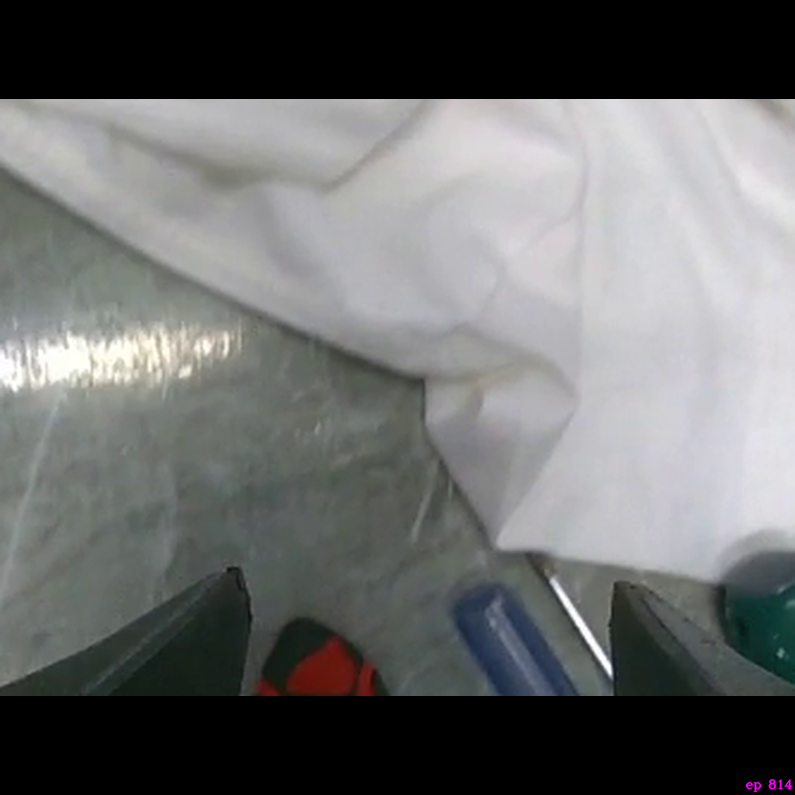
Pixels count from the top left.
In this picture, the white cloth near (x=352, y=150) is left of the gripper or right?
left

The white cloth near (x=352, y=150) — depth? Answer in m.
0.228 m

